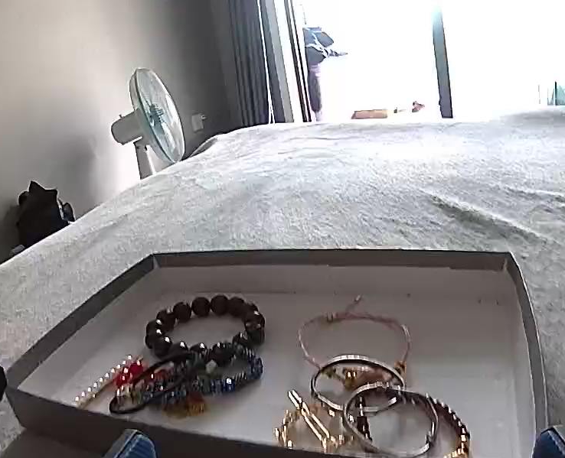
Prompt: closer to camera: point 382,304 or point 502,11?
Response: point 382,304

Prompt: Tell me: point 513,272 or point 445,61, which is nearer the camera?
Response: point 513,272

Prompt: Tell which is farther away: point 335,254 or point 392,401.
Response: point 335,254

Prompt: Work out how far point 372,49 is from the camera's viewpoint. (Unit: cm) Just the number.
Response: 279.9

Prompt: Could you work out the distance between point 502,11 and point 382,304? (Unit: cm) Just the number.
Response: 254.3

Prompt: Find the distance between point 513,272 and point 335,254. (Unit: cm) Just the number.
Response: 12.7

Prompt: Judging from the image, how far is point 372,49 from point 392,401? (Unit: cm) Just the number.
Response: 289.8

